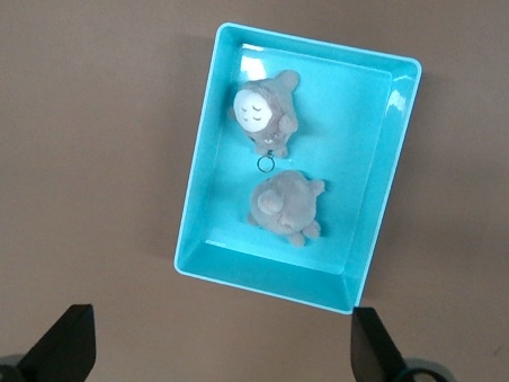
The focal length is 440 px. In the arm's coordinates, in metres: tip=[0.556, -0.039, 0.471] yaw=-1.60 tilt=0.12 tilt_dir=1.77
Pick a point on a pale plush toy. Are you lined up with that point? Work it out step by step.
Pale plush toy: pixel (285, 198)
Where the gripper would land: (278, 176)
Error right in the image ≈ 0.009 m
Error up in the image ≈ -0.027 m
Image right, in the arm's axes = (cos(yaw), sin(yaw)) = (cos(-1.60), sin(-1.60)) = (-0.029, -1.000)
Image up, in the arm's axes = (-sin(yaw), cos(yaw)) = (1.000, -0.029)
Move = error right × image right + error up × image up = 0.009 × (-0.029, -1.000) + (-0.027) × (1.000, -0.029) = (-0.027, -0.008) m
Target = tip + move = (0.556, -0.039) + (-0.027, -0.008) = (0.529, -0.047) m
Distance to move = √((-0.027)² + (-0.008)²) = 0.028 m
Lined up (within 0.02 m)? 0.028 ≥ 0.02, so no
